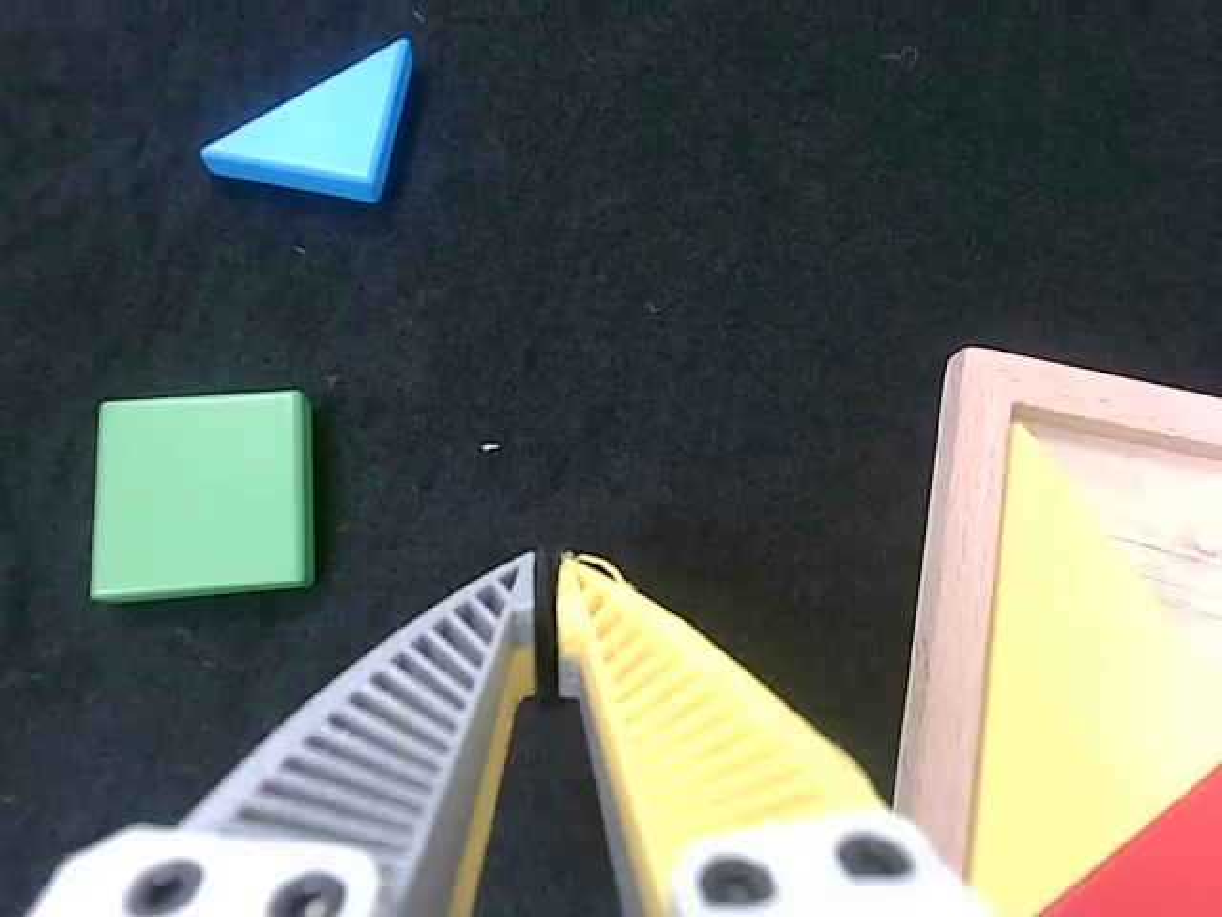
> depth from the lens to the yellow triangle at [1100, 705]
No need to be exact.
6 in
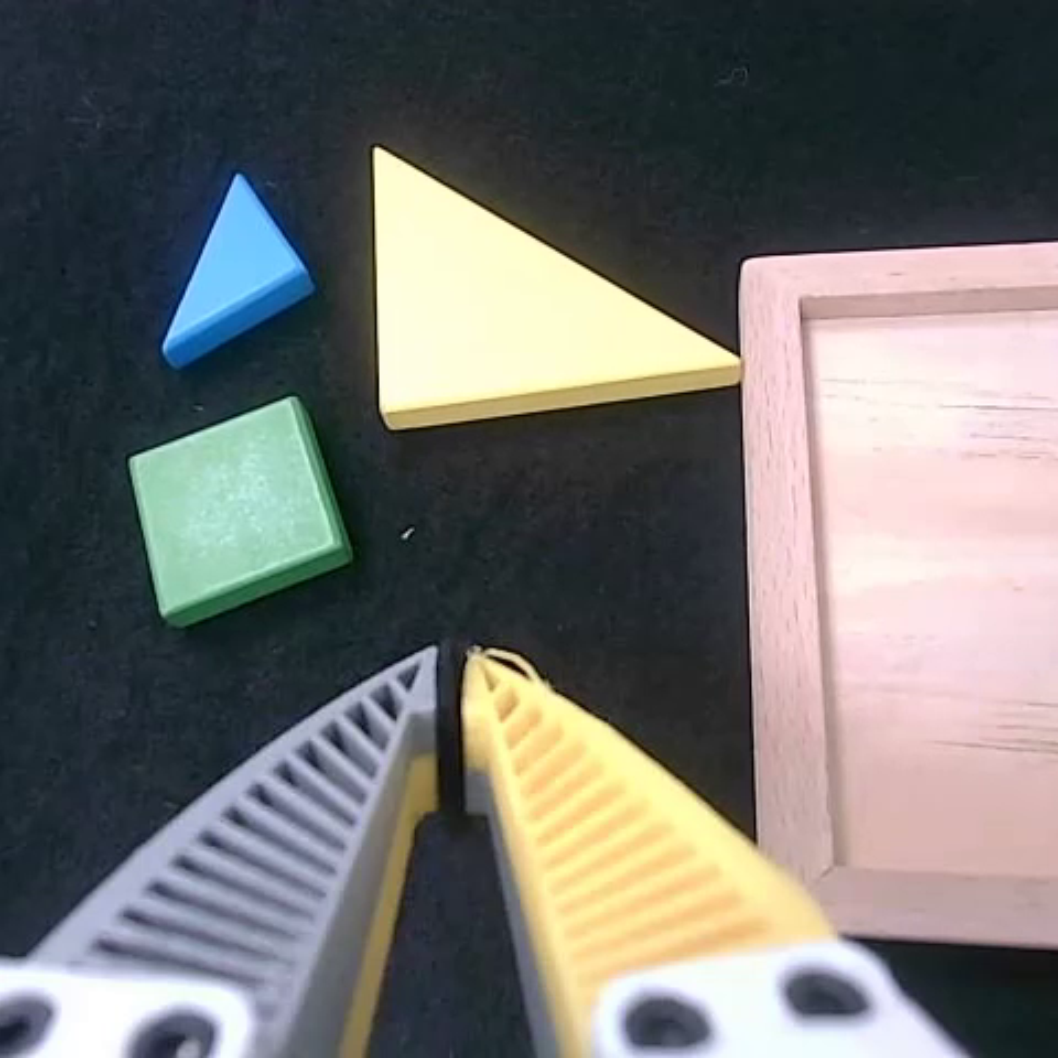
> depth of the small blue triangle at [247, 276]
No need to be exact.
8 in
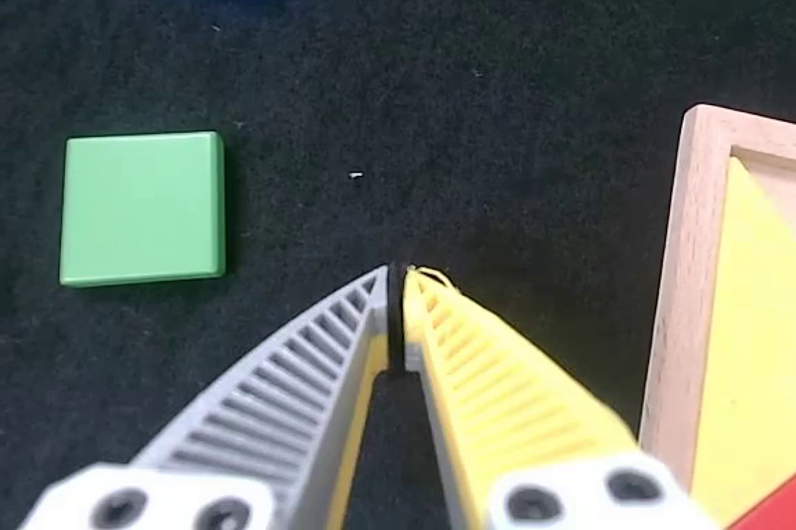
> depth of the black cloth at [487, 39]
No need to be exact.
7 in
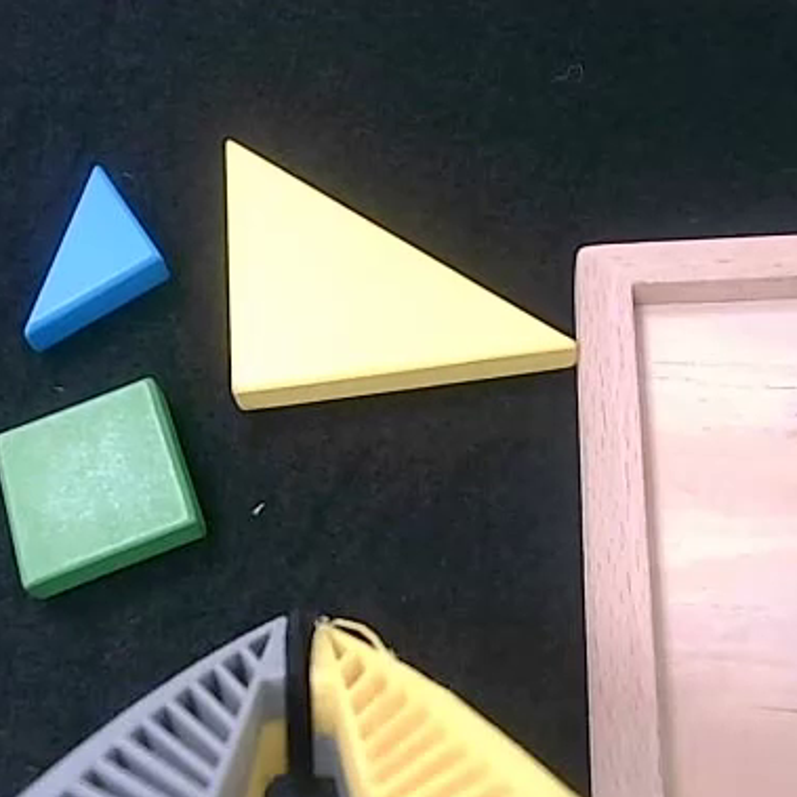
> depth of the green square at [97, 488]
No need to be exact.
7 in
